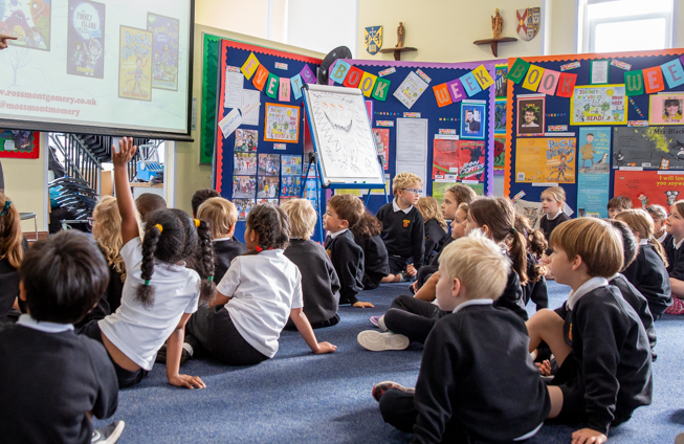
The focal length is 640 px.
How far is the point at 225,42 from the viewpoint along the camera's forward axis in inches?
216

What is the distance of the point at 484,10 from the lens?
7648 mm

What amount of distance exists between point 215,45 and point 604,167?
3.85 meters

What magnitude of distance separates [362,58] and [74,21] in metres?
4.76

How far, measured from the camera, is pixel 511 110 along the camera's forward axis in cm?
667

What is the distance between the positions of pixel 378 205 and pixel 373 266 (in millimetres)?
1988

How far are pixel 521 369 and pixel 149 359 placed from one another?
123 cm

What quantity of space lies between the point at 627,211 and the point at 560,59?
305 centimetres

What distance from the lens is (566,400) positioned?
219cm

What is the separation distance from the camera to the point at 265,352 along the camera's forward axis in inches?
105

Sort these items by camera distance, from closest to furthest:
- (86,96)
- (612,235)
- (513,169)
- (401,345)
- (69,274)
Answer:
(69,274)
(612,235)
(401,345)
(86,96)
(513,169)

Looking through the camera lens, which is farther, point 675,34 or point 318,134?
point 675,34

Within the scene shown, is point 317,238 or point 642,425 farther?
point 317,238

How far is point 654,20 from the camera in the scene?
7.13 metres

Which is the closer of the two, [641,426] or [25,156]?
[641,426]

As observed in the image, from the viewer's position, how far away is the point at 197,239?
7.52 ft

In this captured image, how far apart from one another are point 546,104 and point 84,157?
4668 millimetres

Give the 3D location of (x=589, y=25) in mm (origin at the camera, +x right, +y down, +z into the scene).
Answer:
(2743, -2207, 7429)

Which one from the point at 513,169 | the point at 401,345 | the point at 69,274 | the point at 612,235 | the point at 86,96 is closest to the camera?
the point at 69,274

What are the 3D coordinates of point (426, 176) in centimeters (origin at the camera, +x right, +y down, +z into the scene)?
(83, -46, 655)

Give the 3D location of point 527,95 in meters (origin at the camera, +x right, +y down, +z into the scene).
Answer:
(1.84, -1.27, 6.63)

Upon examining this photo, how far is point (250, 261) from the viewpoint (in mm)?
2626

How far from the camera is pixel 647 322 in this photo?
2.70 meters
